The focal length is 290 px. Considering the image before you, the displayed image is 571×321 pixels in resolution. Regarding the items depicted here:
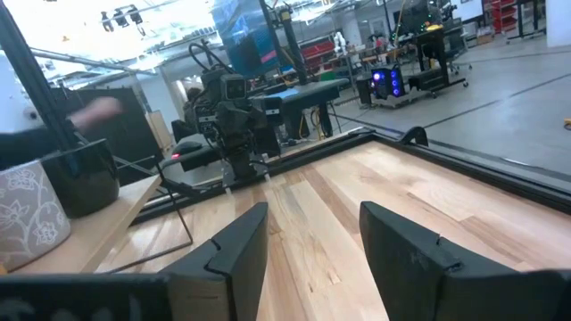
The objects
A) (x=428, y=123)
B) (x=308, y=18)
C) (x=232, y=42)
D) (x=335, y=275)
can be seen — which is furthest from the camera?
(x=308, y=18)

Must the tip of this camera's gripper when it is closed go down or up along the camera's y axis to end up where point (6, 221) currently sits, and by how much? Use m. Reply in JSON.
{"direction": "down", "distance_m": 0.039}

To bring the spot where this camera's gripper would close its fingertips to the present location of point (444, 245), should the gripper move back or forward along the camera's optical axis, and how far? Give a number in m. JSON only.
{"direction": "back", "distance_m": 0.041}

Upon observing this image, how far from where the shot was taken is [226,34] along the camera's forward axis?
4.455 feet

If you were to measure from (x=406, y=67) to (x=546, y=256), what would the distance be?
4994 mm

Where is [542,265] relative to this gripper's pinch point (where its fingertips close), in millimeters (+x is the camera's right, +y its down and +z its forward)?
(244, 84, 175)

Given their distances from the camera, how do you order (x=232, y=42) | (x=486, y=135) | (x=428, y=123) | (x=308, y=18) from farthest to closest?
(x=308, y=18) > (x=428, y=123) > (x=486, y=135) > (x=232, y=42)

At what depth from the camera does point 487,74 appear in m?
4.434

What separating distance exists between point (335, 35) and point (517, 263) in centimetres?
525.7

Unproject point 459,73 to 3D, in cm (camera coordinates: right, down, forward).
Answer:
(279.8, -143.1, 464.8)

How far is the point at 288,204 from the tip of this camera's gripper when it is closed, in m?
0.482

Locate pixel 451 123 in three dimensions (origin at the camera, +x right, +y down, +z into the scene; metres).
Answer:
(1.800, -0.419, 3.143)

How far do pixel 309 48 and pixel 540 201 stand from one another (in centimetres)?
523.7

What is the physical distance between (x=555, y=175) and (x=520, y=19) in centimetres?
505.9

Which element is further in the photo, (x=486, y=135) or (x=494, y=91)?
(x=494, y=91)

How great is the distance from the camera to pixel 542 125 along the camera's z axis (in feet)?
8.071

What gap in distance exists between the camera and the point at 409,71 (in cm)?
458.9

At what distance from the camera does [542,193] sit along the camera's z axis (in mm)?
369

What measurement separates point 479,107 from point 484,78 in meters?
1.388

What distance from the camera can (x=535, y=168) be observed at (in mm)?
1915

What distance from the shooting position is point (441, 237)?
7.2 cm

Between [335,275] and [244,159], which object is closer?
[335,275]

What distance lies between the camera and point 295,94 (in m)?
1.140

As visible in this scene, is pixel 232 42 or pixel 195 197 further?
pixel 232 42

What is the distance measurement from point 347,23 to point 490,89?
2.523m

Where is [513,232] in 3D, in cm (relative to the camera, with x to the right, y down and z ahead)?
(26.6, 8.2, 33.5)

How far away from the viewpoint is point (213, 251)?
0.068 metres
